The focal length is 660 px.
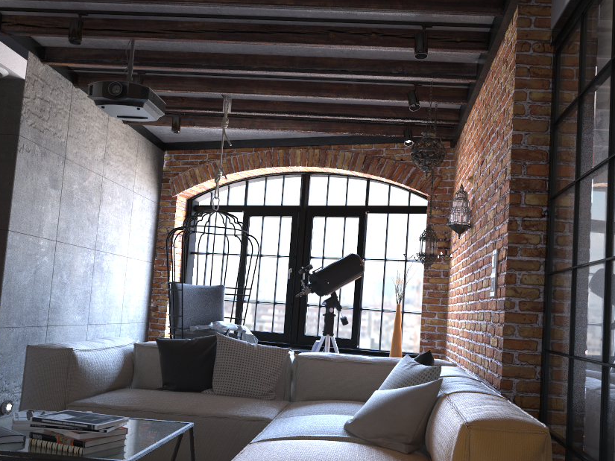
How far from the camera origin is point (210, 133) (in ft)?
23.4

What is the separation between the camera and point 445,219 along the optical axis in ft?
20.6

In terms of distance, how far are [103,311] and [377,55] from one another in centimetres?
351

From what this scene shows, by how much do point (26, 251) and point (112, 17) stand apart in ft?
5.87

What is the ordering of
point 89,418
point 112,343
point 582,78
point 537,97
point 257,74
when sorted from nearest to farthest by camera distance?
1. point 89,418
2. point 582,78
3. point 537,97
4. point 112,343
5. point 257,74

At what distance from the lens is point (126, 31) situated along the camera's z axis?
14.3ft

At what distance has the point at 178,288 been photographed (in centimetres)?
562

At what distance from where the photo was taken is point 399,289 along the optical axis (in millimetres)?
44292

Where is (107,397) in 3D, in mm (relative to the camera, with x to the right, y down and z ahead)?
(-1103, 924, 3677)

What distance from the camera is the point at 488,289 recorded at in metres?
3.78

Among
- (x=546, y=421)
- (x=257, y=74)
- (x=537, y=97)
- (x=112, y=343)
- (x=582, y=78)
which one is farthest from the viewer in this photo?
(x=257, y=74)

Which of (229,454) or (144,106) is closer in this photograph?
(229,454)

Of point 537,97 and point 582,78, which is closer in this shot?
point 582,78

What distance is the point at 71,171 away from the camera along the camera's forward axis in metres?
5.52

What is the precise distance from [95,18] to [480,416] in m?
3.60

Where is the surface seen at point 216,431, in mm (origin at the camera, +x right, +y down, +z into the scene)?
(-471, 1044, 3418)

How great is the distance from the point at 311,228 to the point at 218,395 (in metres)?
3.47

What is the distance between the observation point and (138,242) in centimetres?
704

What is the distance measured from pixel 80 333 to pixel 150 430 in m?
3.40

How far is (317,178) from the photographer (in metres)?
46.0

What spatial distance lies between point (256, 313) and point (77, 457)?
512 centimetres

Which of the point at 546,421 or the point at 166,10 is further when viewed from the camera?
the point at 166,10

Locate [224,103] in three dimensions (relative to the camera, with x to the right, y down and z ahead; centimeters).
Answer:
(-71, -110, 580)
